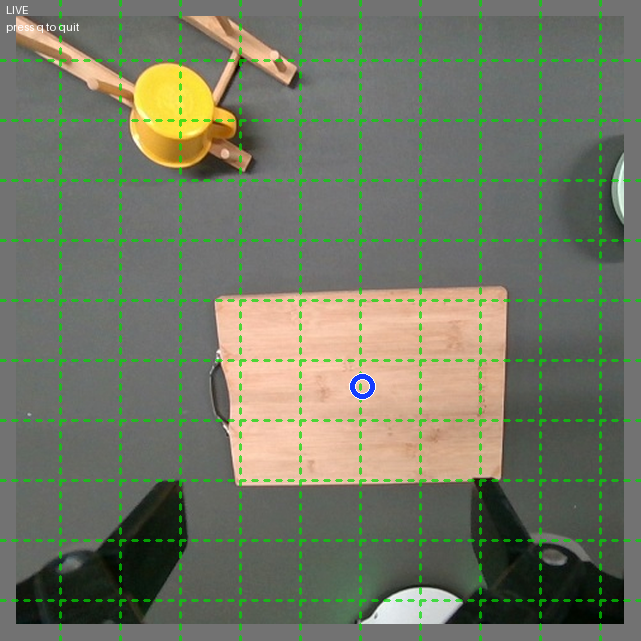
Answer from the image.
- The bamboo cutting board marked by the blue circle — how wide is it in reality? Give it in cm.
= 32.8
